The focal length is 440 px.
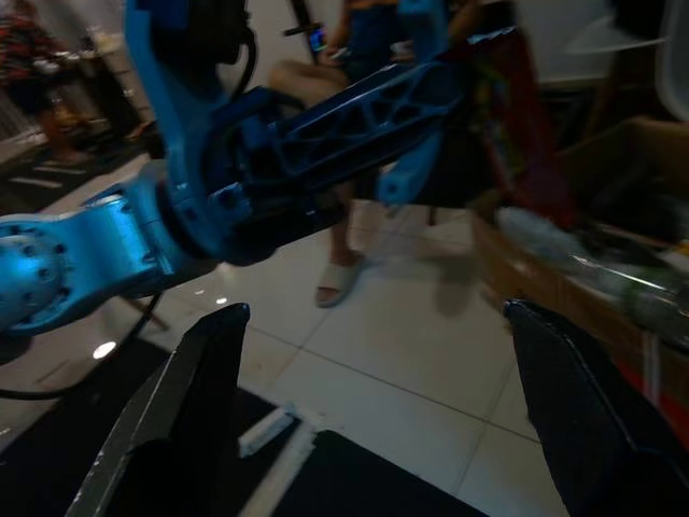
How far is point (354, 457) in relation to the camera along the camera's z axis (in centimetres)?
90.7

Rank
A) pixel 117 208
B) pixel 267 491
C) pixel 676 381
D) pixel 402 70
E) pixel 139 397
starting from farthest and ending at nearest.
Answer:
pixel 267 491 → pixel 676 381 → pixel 117 208 → pixel 402 70 → pixel 139 397

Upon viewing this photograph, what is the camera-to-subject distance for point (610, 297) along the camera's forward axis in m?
0.44

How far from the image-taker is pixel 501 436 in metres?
0.86

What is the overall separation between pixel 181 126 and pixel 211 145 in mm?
12

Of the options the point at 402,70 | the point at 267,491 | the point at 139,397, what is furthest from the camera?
the point at 267,491

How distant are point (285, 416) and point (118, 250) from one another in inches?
35.08

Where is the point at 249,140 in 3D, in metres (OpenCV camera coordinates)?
(-0.034, -0.040, 0.155)

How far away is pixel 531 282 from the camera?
53.7cm

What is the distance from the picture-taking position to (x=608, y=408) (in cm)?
7.0

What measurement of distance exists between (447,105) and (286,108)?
59mm

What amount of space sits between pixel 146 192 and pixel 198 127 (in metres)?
0.04

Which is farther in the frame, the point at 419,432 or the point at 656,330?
the point at 419,432

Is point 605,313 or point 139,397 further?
point 605,313

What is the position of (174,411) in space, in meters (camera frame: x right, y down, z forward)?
(-0.027, 0.025, 0.069)

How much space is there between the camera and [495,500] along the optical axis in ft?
2.62

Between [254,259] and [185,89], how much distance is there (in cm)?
7.2

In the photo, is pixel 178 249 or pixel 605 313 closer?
pixel 178 249

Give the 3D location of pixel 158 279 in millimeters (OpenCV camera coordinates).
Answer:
(-87, 12, 204)

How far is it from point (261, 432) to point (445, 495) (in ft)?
1.37

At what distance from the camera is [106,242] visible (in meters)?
0.19

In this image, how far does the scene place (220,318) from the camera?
0.10m

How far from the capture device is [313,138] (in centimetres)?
14.9
